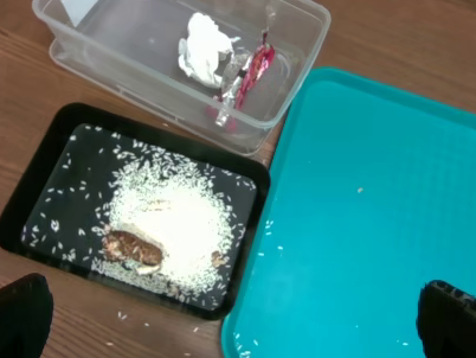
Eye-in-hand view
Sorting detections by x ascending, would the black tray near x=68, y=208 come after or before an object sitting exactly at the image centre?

before

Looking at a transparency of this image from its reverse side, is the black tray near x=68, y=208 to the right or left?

right

